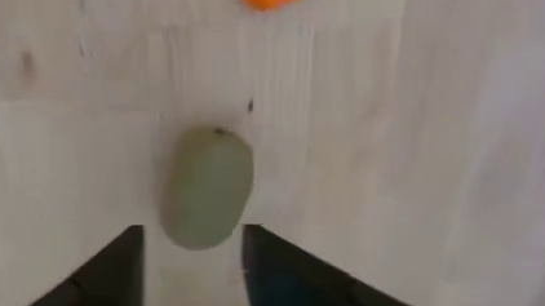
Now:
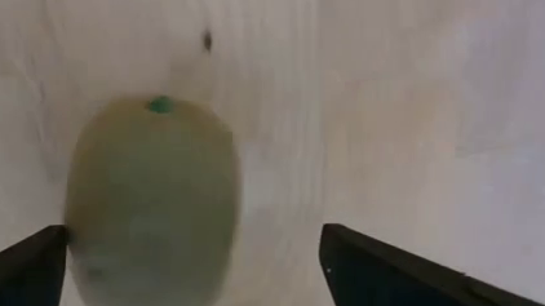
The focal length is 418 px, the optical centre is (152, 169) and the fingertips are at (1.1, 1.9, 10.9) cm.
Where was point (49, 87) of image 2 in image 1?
[165, 117]
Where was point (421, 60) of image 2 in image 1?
[362, 135]
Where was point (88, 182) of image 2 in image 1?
[180, 169]
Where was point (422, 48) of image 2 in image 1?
[365, 128]
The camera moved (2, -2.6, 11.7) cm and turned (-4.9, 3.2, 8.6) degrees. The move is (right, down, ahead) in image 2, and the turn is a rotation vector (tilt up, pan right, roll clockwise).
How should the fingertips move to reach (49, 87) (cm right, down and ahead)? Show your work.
Same point in image 1: (165, 117)
Lens distortion: small
With the camera's turn undone = (165, 117) rotated by (4.9, -3.2, -8.6) degrees = (131, 81)
Disparity in x = 131 − 49 = 82 px
Pixels from centre = 131 − 152 = -21 px
Depth = (focal length × move right − pixels from centre × move ahead) / disparity = (418 × 2 − (-21) × 11.7) / 82 = (836 − (-245.7)) / 82 = 1081.7 / 82 = 13.2 cm
Right of the camera = (x − centre x) × depth / focal length = (49 − 152) × 13.2 / 418 = -3.3 cm
Down from the camera = (y − centre y) × depth / focal length = (87 − 169) × 13.2 / 418 = -2.6 cm
From the fingertips = (right, down, depth) − fingertips = (-3.3, -2.6, 13.2) − (1.1, 1.9, 10.9) = (-4.4, -4.5, 2.3) cm
Is that point where the fingertips would close? no
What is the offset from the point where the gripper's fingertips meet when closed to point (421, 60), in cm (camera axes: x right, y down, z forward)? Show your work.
Same point in image 1: (362, 135)
Lens distortion: small
With the camera's turn undone = (362, 135) rotated by (4.9, -3.2, -8.6) degrees = (326, 71)
Disparity in x = 326 − 421 = -95 px
Pixels from centre = 326 − 152 = 174 px
Depth = (focal length × move right − pixels from centre × move ahead) / disparity = (418 × 2 − 174 × 11.7) / (-95) = (836 − 2035.8) / (-95) = -1199.8 / (-95) = 12.6 cm
Right of the camera = (x − centre x) × depth / focal length = (421 − 152) × 12.6 / 418 = 8.1 cm
Down from the camera = (y − centre y) × depth / focal length = (60 − 169) × 12.6 / 418 = -3.3 cm
From the fingertips = (right, down, depth) − fingertips = (8.1, -3.3, 12.6) − (1.1, 1.9, 10.9) = (7.0, -5.2, 1.7) cm
Is that point where the fingertips would close? no
